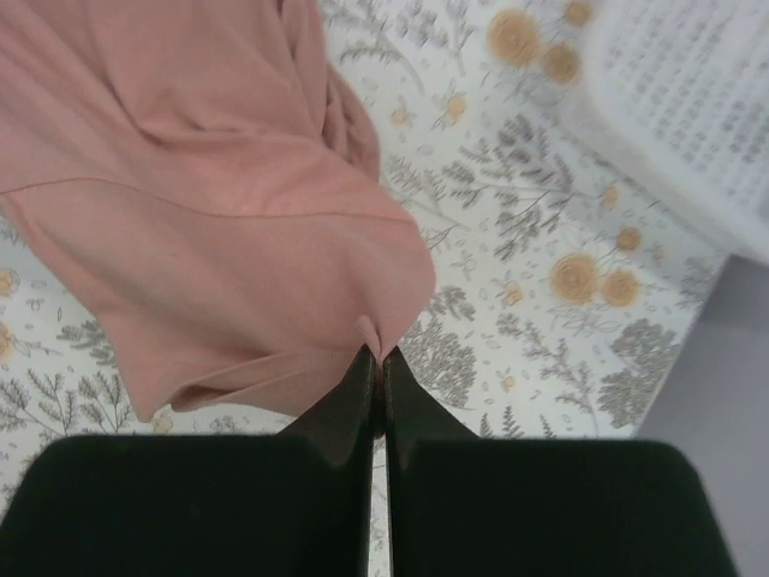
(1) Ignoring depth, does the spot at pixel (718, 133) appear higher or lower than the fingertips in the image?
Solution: higher
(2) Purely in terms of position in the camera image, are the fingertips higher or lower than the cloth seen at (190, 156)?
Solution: lower
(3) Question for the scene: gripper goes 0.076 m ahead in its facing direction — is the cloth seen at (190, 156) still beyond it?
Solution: yes
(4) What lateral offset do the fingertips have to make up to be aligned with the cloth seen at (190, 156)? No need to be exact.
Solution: 0.11 m to the left
